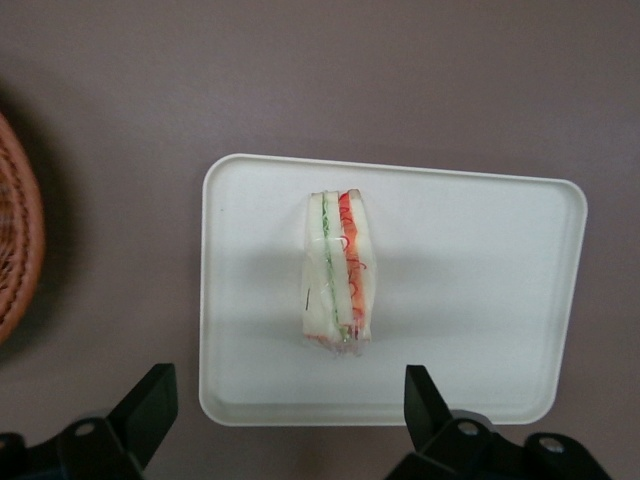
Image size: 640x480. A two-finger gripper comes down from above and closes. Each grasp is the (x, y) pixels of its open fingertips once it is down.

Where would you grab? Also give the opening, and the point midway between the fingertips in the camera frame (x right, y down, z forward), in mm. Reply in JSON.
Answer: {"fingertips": [[188, 338], [218, 335]], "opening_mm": 28, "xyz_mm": [-116, 89, 374]}

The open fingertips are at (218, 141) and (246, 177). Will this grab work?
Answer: Yes

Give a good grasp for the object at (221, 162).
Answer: [[220, 145], [240, 174]]

